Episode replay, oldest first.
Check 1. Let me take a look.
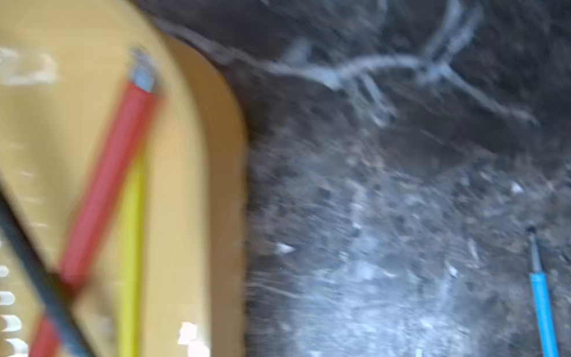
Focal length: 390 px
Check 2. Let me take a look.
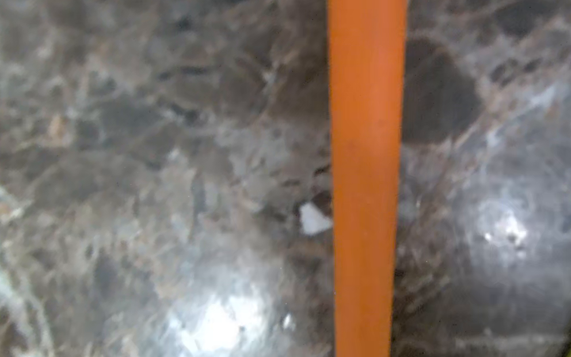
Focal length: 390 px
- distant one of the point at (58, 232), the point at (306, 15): point at (58, 232)
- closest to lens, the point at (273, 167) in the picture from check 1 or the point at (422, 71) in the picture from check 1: point at (422, 71) in the picture from check 1
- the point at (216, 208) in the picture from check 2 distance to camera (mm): 77
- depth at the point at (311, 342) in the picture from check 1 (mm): 208
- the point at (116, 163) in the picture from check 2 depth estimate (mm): 78
